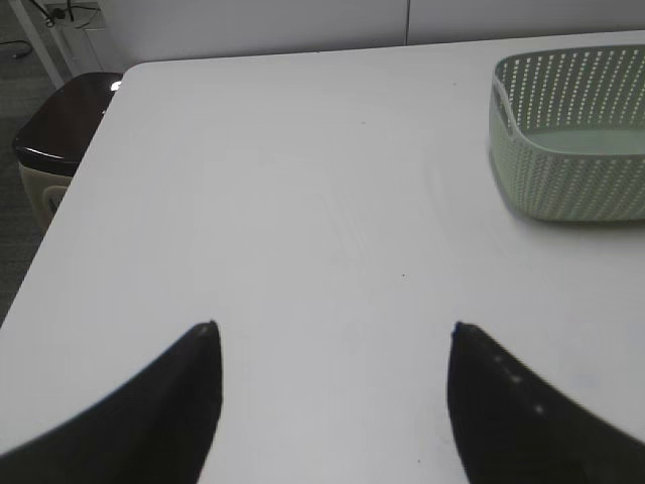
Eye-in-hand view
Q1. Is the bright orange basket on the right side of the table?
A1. The basket on the right side of the table is pale green, not bright orange.

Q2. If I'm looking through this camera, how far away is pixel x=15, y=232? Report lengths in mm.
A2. 1429 millimetres

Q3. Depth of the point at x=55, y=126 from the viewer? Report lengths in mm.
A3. 704 millimetres

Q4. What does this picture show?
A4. A mostly bare white tabletop with a pale green basket at the right, a dark-topped object beyond the table's left edge, and two dark gripper fingers at the bottom.

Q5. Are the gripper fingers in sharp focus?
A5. No, the gripper fingers at the bottom look blurry.

